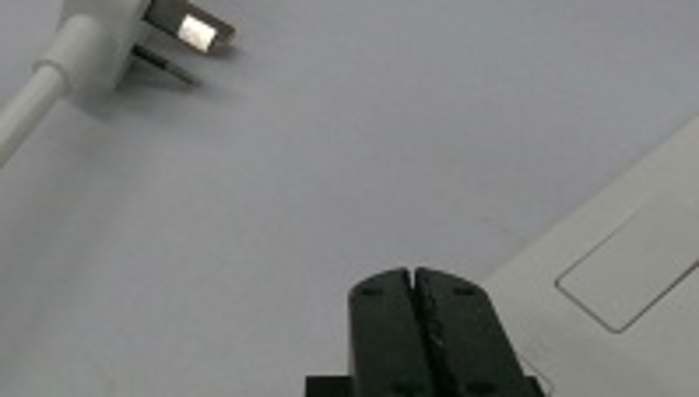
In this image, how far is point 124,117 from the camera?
19.5 centimetres

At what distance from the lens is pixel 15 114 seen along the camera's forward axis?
0.524 feet

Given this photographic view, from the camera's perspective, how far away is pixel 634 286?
0.126 meters

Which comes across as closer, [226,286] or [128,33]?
[226,286]

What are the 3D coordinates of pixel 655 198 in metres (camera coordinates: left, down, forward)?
(-0.055, 0.000, 0.138)

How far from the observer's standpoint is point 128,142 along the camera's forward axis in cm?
18.9

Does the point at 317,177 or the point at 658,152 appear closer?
the point at 658,152

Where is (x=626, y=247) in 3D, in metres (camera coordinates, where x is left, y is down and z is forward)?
(-0.048, 0.009, 0.131)

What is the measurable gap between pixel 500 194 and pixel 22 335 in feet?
0.351

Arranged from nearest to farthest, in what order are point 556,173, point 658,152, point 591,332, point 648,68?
point 591,332, point 658,152, point 556,173, point 648,68

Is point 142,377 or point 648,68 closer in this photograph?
point 142,377

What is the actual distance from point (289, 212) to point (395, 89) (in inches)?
1.82

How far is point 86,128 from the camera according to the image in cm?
19.3

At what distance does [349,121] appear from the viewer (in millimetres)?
190

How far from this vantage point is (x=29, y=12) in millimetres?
225

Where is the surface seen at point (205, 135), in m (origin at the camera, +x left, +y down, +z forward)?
(0.035, -0.015, 0.190)

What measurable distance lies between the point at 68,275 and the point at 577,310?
0.349 ft

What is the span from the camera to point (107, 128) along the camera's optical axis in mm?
193

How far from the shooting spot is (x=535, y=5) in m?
0.216

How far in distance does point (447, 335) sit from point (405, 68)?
12.6 cm

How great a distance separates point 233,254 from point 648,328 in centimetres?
8.6

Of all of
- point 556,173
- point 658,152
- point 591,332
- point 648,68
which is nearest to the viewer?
point 591,332
